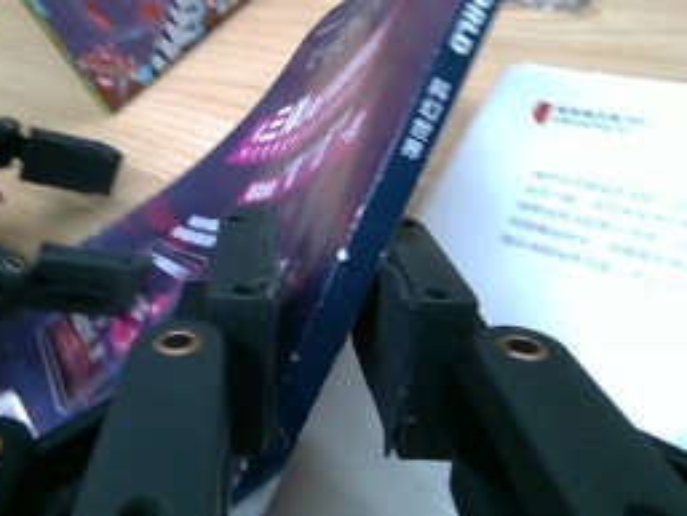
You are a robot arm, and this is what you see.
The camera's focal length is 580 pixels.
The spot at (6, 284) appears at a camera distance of 15.6cm.
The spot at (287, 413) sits 8.7cm from the camera.
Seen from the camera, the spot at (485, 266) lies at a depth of 15.7cm.
